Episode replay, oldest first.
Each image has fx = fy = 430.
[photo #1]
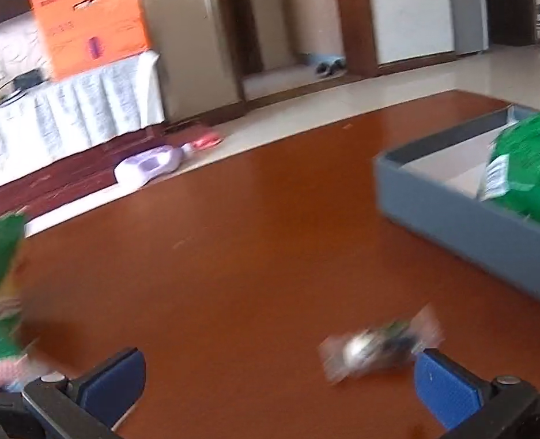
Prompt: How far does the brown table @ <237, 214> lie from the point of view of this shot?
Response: ~0.33 m

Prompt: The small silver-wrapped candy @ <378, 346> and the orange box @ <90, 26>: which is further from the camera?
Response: the orange box

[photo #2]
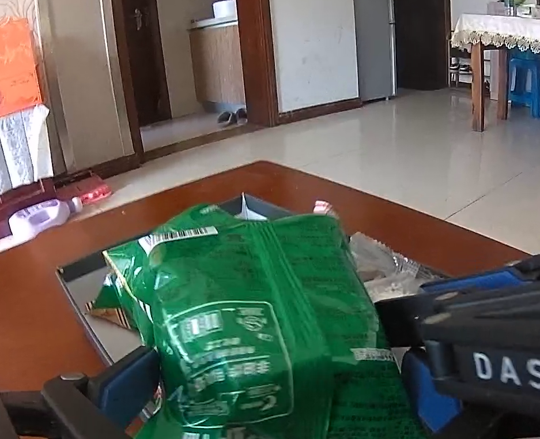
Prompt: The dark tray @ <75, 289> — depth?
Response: ~0.34 m

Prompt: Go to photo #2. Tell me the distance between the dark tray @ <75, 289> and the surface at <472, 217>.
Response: ~1.40 m

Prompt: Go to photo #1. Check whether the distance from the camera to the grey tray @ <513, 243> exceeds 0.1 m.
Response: yes

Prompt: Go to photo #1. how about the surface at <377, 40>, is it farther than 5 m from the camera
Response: no

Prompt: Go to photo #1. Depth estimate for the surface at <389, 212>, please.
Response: ~0.28 m

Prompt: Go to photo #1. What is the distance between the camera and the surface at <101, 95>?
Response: ~1.57 m

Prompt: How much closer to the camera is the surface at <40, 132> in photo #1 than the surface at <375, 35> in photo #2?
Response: 1.73 m

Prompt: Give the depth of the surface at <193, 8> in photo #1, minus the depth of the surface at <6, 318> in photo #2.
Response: 1.69 m

